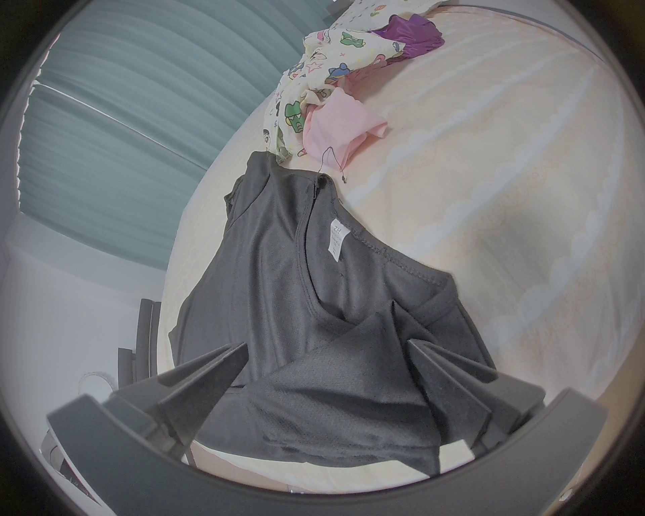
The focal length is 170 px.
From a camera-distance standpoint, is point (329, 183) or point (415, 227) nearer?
point (415, 227)

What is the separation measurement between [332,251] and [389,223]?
2.12 inches

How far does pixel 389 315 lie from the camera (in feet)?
0.32

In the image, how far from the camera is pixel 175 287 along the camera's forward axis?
543 mm

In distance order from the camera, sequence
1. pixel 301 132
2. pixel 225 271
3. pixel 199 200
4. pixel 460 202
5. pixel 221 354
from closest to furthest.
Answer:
pixel 221 354 → pixel 460 202 → pixel 301 132 → pixel 225 271 → pixel 199 200

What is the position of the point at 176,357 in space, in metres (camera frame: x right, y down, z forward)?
(-0.378, 0.260, 0.329)

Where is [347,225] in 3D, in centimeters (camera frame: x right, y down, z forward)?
(2.0, -2.6, 13.7)

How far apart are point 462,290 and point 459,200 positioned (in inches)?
2.59

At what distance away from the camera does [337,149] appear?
166mm

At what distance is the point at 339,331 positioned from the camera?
4.72 inches

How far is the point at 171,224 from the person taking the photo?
1488 mm

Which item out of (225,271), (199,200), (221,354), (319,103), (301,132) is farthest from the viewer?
(199,200)

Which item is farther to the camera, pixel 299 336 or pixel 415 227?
pixel 299 336

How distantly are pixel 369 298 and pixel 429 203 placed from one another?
0.09 metres

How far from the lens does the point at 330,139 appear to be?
170 mm

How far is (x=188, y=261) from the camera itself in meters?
0.49

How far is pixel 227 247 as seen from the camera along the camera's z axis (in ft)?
0.95

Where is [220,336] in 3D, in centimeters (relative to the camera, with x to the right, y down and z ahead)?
(-15.4, 11.8, 22.6)

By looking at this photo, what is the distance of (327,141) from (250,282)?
18.7cm

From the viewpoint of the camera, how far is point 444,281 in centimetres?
9.2

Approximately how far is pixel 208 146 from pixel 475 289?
5.556ft

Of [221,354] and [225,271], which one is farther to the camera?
[225,271]

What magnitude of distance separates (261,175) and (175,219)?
1898 mm
